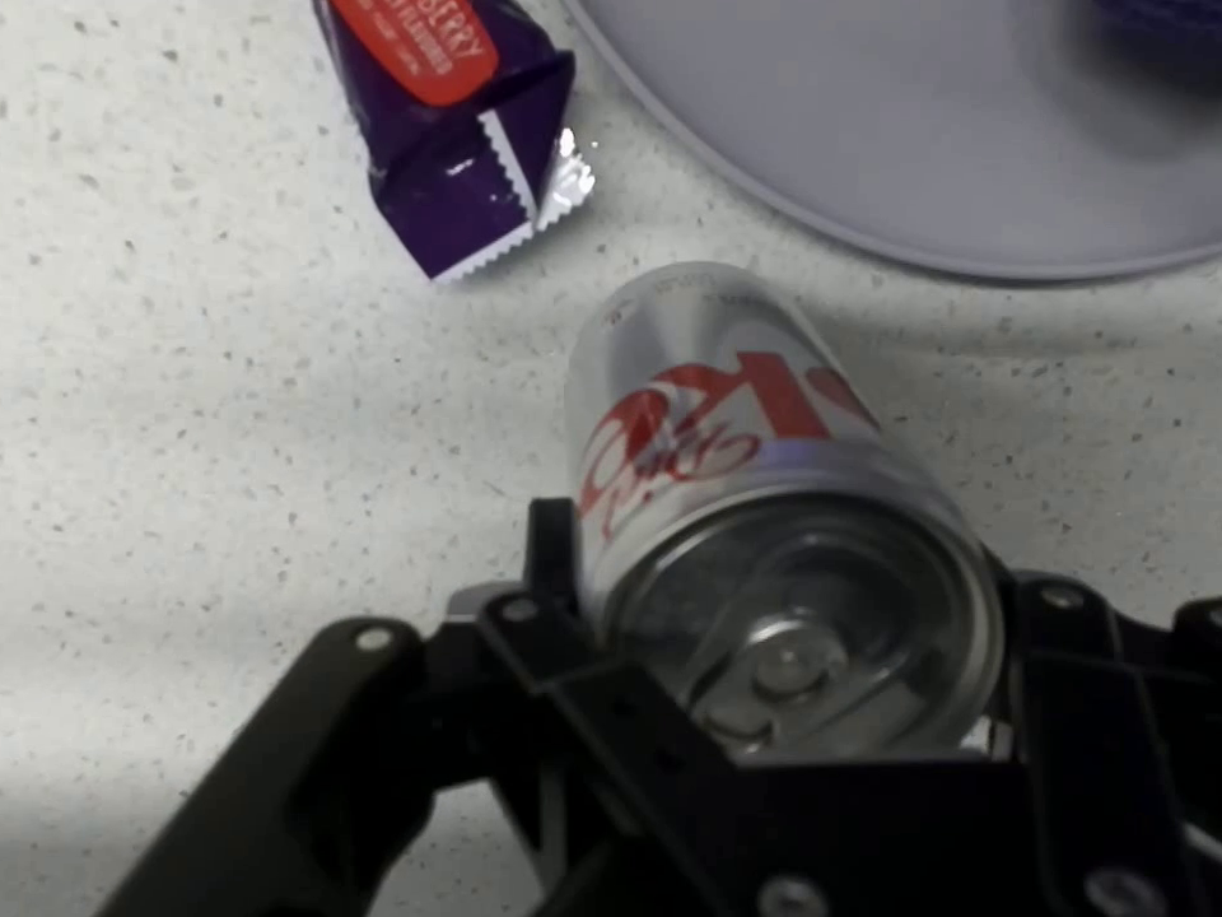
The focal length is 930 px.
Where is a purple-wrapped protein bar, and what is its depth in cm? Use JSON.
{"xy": [451, 164], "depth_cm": 17.7}
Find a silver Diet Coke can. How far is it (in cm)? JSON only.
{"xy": [708, 409], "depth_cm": 14.4}
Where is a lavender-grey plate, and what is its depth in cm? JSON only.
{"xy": [884, 154], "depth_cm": 19.7}
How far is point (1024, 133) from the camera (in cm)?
19.9
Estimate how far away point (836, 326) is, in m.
0.223
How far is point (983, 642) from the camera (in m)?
0.133
